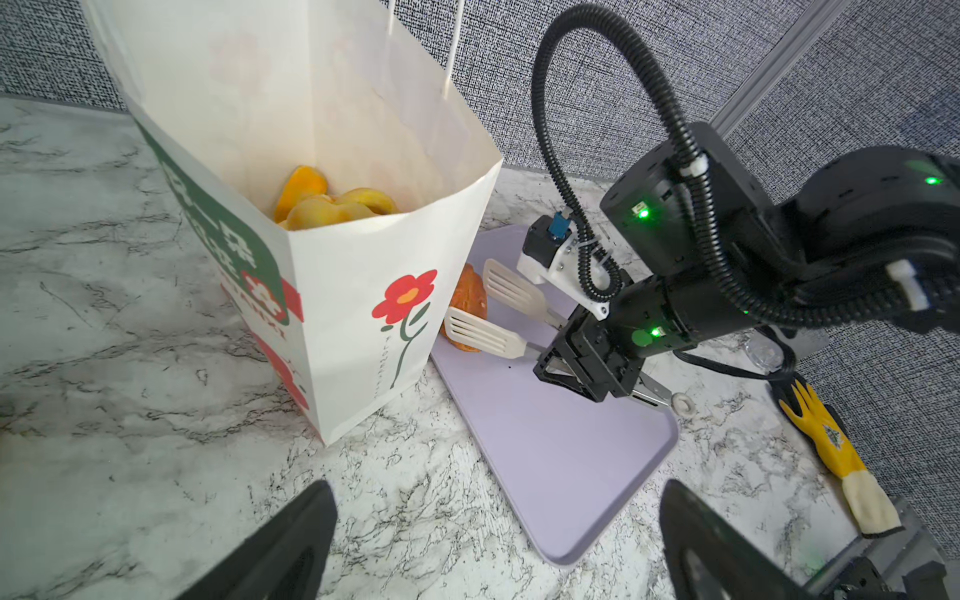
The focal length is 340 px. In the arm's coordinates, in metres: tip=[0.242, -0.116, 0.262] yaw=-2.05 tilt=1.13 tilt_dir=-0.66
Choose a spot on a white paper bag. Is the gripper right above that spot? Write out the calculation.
White paper bag: pixel (333, 290)
Going straight down, the gripper lands at: (385, 547)
Gap right in the image ~ -0.060 m
Gap up in the image ~ 0.074 m
Image right, in the arm's axes = (cos(yaw), sin(yaw)) = (cos(-2.05), sin(-2.05)) = (-0.461, -0.887)
Image up, in the arm's axes = (-sin(yaw), cos(yaw)) = (0.887, -0.461)
Move = gap right * image right + gap up * image up = -0.060 * (-0.461, -0.887) + 0.074 * (0.887, -0.461) = (0.093, 0.019) m
Goal = tip + move = (0.242, -0.116) + (0.093, 0.019) = (0.335, -0.097) m
Distance to move = sqrt(0.093**2 + 0.019**2) = 0.095 m
Lined up (within 0.02 m)? 0.095 >= 0.02, so no
